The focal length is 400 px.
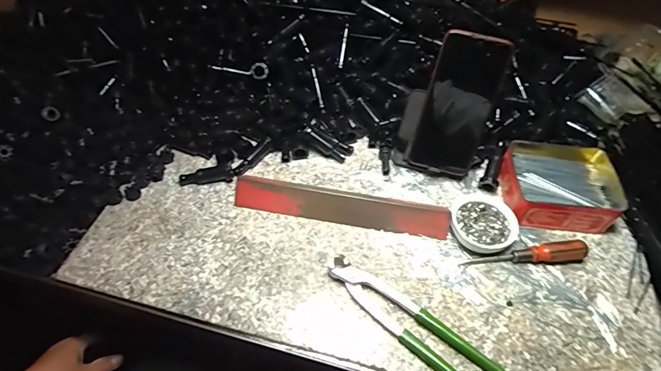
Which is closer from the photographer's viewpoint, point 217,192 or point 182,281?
point 182,281

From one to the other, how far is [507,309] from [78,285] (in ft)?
1.531

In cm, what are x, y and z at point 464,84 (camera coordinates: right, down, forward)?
(15.8, -12.0, 47.2)

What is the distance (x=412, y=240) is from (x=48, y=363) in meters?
0.463

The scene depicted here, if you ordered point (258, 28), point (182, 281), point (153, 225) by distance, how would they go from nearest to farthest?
1. point (182, 281)
2. point (153, 225)
3. point (258, 28)

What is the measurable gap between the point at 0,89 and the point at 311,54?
0.433m

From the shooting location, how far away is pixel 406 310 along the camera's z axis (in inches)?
16.55

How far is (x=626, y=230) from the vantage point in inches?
19.34

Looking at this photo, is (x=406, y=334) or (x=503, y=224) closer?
(x=406, y=334)

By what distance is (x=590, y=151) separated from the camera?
1.693 feet

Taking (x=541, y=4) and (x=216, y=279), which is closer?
(x=216, y=279)

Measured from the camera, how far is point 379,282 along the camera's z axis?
0.431 m

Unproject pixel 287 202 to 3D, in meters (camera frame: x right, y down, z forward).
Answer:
(-0.054, 0.021, 0.498)

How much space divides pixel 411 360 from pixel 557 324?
0.162 meters

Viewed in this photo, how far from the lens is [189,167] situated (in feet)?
1.783

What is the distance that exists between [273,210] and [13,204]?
0.999ft

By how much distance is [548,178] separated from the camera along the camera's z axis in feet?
1.707

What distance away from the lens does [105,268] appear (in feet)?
1.475

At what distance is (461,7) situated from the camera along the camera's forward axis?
580 mm

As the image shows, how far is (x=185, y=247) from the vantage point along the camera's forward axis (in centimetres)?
46.5

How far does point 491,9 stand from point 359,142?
287mm

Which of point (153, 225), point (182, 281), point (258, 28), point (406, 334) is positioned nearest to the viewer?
point (406, 334)

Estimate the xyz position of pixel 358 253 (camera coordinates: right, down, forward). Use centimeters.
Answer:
(3.2, 7.9, 46.4)
